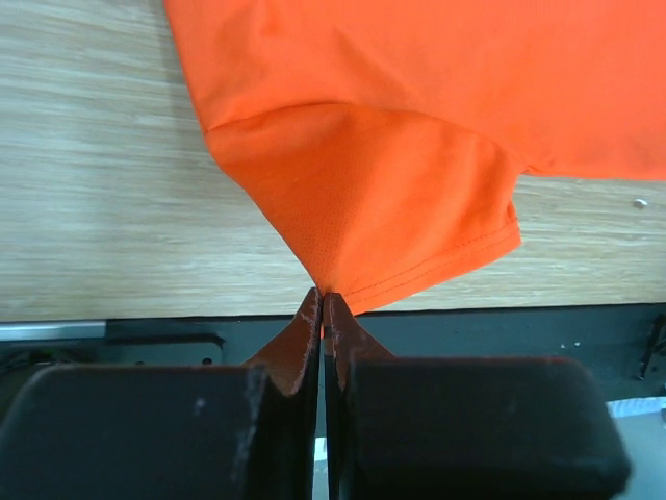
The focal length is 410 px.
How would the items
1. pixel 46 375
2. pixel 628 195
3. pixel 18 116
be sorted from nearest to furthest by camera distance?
pixel 46 375 → pixel 18 116 → pixel 628 195

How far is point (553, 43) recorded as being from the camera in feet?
0.864

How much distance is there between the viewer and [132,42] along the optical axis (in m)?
0.207

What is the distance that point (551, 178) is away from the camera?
1.013ft

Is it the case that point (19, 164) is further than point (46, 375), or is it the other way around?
point (19, 164)

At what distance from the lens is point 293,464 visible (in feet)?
0.200

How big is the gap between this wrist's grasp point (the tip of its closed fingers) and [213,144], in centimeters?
11.8

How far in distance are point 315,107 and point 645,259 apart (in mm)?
336

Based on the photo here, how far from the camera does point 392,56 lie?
23.7 cm

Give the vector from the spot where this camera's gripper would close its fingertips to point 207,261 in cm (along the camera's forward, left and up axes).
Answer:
(10.5, 7.5, 1.2)

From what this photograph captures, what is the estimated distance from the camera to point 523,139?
0.926ft

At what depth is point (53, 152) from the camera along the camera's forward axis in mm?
212

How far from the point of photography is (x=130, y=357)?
0.831ft

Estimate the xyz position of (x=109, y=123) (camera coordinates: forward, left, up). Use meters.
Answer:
(0.216, 0.119, 0.069)

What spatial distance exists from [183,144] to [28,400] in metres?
0.219

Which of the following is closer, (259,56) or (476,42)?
(259,56)

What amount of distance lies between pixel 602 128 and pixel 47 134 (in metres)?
0.352

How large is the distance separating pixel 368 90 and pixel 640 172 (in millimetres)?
230

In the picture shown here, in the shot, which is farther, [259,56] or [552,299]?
[552,299]

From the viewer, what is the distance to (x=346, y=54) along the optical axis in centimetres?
22.8

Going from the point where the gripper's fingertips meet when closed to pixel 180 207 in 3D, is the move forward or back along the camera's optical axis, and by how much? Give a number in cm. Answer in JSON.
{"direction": "forward", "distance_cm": 9.0}

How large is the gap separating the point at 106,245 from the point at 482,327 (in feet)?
0.918

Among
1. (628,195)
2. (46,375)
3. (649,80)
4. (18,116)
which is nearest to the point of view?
(46,375)

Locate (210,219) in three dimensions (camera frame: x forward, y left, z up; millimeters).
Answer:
(247, 74, 20)

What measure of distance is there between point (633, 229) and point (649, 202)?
2.6cm

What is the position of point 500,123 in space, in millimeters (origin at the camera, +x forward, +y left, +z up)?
(274, -112, 87)

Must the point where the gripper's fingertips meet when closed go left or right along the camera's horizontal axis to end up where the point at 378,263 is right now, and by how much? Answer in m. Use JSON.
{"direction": "right", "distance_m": 0.024}
